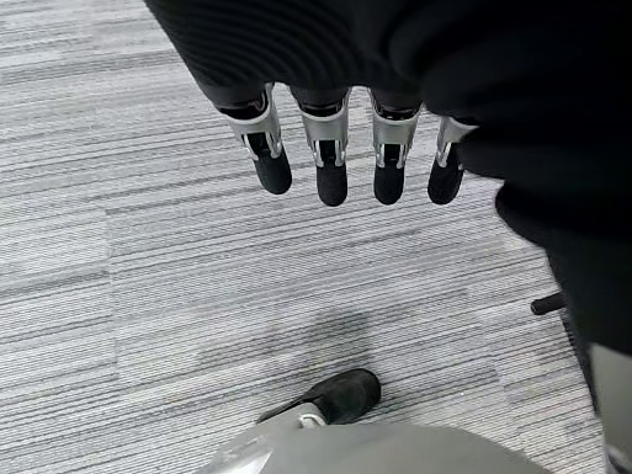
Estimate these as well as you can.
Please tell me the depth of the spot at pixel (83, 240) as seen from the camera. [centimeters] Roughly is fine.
60 cm

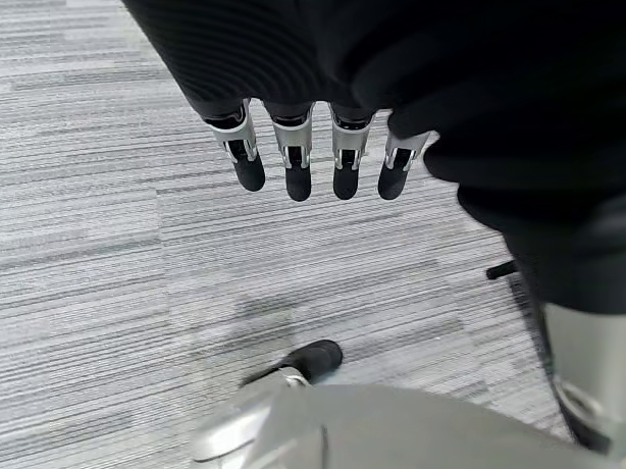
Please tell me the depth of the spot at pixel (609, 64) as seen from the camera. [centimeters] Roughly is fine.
4 cm

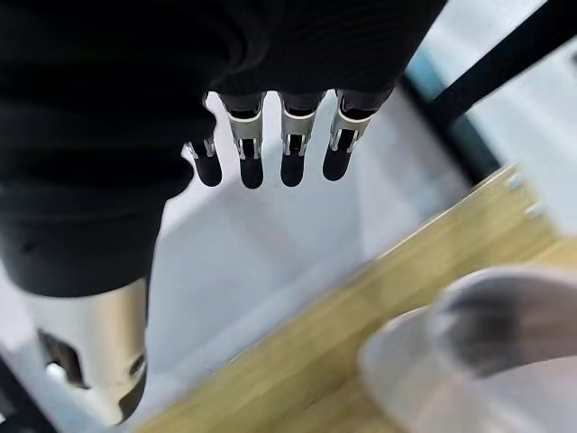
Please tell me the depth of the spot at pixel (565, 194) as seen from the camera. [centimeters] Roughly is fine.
24 cm

